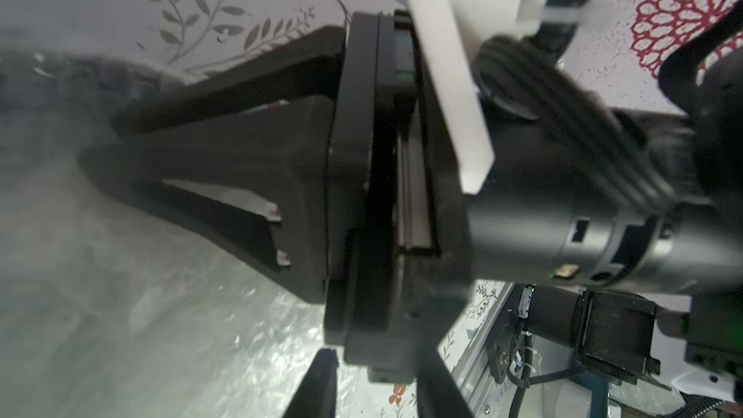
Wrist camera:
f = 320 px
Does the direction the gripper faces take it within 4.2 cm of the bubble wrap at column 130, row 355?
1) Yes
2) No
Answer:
2
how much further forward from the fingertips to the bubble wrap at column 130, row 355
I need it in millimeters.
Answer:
12 mm
